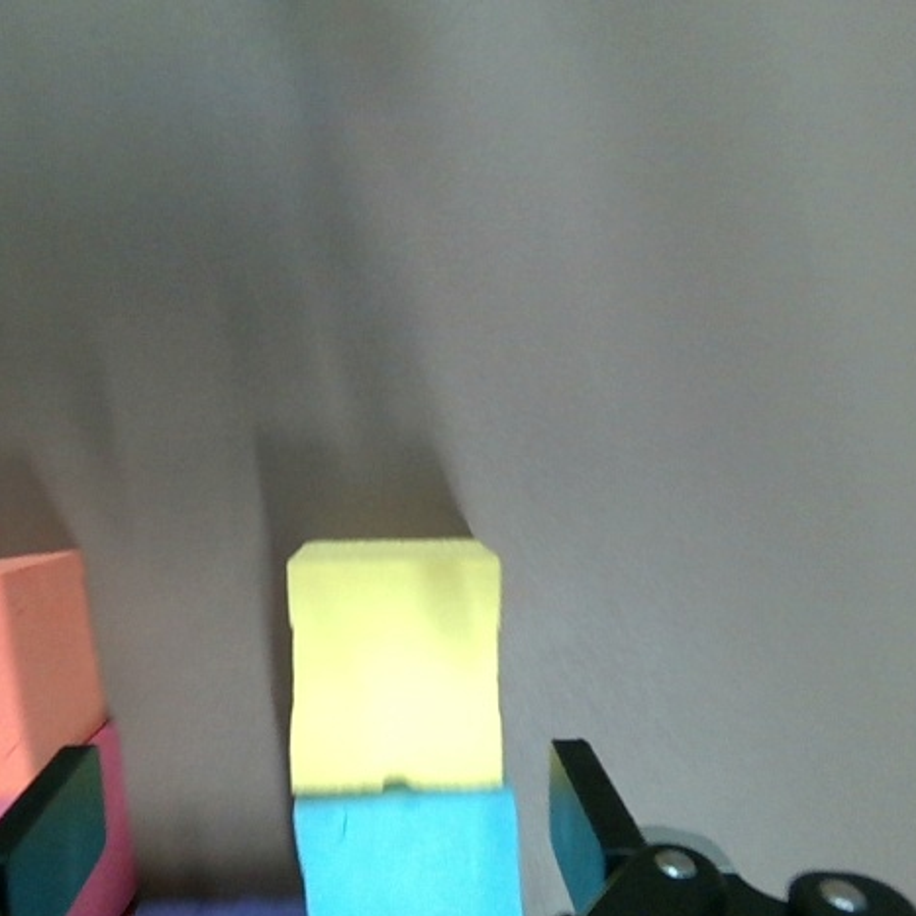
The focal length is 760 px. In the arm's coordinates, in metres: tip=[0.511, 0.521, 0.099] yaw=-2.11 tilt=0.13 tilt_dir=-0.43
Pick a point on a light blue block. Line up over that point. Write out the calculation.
Light blue block: pixel (401, 864)
Where the gripper would land: (338, 695)
Error right in the picture ≈ 0.017 m
Error up in the picture ≈ -0.044 m
Picture right, in the arm's axes = (cos(yaw), sin(yaw)) = (cos(-2.11), sin(-2.11)) = (-0.513, -0.858)
Picture up, in the arm's axes = (-sin(yaw), cos(yaw)) = (0.858, -0.513)
Move = error right * picture right + error up * picture up = 0.017 * (-0.513, -0.858) + (-0.044) * (0.858, -0.513) = (-0.046, 0.008) m
New position = tip + move = (0.511, 0.521) + (-0.046, 0.008) = (0.465, 0.529) m
Distance to move = sqrt((-0.046)^2 + 0.008^2) = 0.047 m
Lined up before moving (within 0.02 m)? 0.047 >= 0.02, so no
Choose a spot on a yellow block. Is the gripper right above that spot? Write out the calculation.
Yellow block: pixel (397, 618)
Where the gripper would land: (338, 695)
Error right in the picture ≈ 0.016 m
Error up in the picture ≈ 0.021 m
Picture right, in the arm's axes = (cos(yaw), sin(yaw)) = (cos(-2.11), sin(-2.11)) = (-0.513, -0.858)
Picture up, in the arm's axes = (-sin(yaw), cos(yaw)) = (0.858, -0.513)
Move = error right * picture right + error up * picture up = 0.016 * (-0.513, -0.858) + 0.021 * (0.858, -0.513) = (0.010, -0.025) m
New position = tip + move = (0.511, 0.521) + (0.010, -0.025) = (0.521, 0.496) m
Distance to move = sqrt(0.010^2 + (-0.025)^2) = 0.027 m
Lined up (within 0.02 m)? 0.027 >= 0.02, so no
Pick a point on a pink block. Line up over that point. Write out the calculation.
Pink block: pixel (104, 901)
Where the gripper would land: (338, 695)
Error right in the picture ≈ -0.077 m
Error up in the picture ≈ -0.074 m
Picture right, in the arm's axes = (cos(yaw), sin(yaw)) = (cos(-2.11), sin(-2.11)) = (-0.513, -0.858)
Picture up, in the arm's axes = (-sin(yaw), cos(yaw)) = (0.858, -0.513)
Move = error right * picture right + error up * picture up = -0.077 * (-0.513, -0.858) + (-0.074) * (0.858, -0.513) = (-0.024, 0.104) m
New position = tip + move = (0.511, 0.521) + (-0.024, 0.104) = (0.487, 0.625) m
Distance to move = sqrt((-0.024)^2 + 0.104^2) = 0.107 m
Lined up before moving (within 0.02 m)? 0.107 >= 0.02, so no
